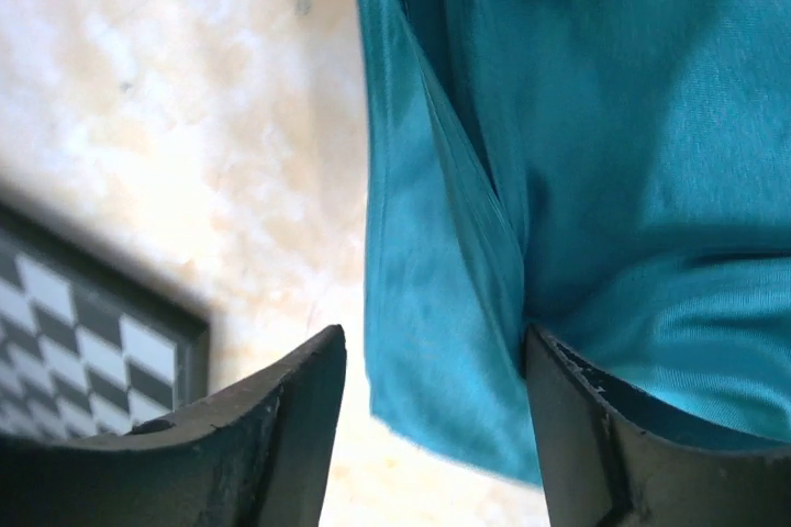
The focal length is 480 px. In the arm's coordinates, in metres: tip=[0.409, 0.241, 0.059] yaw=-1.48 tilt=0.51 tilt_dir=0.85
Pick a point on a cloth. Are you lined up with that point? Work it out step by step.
Cloth: pixel (643, 153)
Where the gripper would land: (468, 280)
Gap right in the picture ≈ 0.051 m
Gap up in the picture ≈ 0.053 m
Picture right, in the arm's axes = (cos(yaw), sin(yaw)) = (cos(-1.48), sin(-1.48)) = (0.091, -0.996)
Picture up, in the arm's axes = (-sin(yaw), cos(yaw)) = (0.996, 0.091)
Move = gap right × picture right + gap up × picture up = 0.051 × (0.091, -0.996) + 0.053 × (0.996, 0.091) = (0.057, -0.046) m
New position = tip + move = (0.409, 0.241) + (0.057, -0.046) = (0.466, 0.195) m
Length of the move = √(0.057² + (-0.046)²) = 0.073 m
Lined up (within 0.02 m)? 0.073 ≥ 0.02, so no
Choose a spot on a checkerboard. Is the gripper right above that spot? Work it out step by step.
Checkerboard: pixel (82, 361)
Where the gripper would land: (468, 280)
Gap right in the picture ≈ -0.254 m
Gap up in the picture ≈ -0.114 m
Picture right, in the arm's axes = (cos(yaw), sin(yaw)) = (cos(-1.48), sin(-1.48)) = (0.091, -0.996)
Picture up, in the arm's axes = (-sin(yaw), cos(yaw)) = (0.996, 0.091)
Move = gap right × picture right + gap up × picture up = -0.254 × (0.091, -0.996) + (-0.114) × (0.996, 0.091) = (-0.137, 0.243) m
New position = tip + move = (0.409, 0.241) + (-0.137, 0.243) = (0.272, 0.484) m
Length of the move = √((-0.137)² + 0.243²) = 0.279 m
Lined up (within 0.02 m)? 0.279 ≥ 0.02, so no
